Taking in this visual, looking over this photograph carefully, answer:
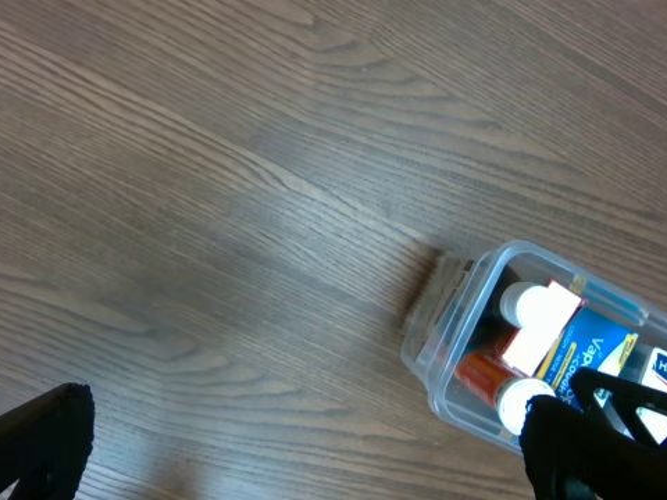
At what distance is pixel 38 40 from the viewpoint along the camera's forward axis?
0.318m

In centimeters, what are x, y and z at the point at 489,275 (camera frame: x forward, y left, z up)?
(29.8, -10.1, -1.7)

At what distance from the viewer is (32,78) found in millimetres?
319

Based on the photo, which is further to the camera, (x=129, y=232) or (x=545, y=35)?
(x=545, y=35)

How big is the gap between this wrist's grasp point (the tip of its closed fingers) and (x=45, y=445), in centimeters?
4.8

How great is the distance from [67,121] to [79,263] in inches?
4.22

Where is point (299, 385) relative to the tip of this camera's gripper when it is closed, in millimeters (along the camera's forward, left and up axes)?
(283, 22, -80)

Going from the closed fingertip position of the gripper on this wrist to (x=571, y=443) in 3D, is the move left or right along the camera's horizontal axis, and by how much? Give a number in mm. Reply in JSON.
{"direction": "right", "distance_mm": 49}

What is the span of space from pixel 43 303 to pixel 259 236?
172mm

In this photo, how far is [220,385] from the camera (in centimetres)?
36.4

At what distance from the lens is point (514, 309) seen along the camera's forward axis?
11.43 inches

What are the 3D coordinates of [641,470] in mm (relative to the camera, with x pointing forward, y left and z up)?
(67, -44, -32)

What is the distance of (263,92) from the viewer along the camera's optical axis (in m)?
0.355

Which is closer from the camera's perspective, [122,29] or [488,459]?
[122,29]

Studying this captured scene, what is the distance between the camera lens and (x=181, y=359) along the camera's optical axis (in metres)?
0.356

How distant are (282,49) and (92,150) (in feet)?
0.549

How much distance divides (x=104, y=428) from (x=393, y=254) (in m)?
0.274

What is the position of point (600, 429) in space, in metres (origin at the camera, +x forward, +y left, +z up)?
(0.078, -0.045, -0.030)

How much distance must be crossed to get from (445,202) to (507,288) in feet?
0.370

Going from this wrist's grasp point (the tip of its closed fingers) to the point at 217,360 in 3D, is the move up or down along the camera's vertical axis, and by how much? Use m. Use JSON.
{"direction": "down", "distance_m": 0.056}

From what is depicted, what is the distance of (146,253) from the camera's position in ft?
1.130

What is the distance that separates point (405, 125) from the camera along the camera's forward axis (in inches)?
15.05

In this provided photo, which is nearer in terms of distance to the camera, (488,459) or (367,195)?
(367,195)

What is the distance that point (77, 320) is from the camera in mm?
336
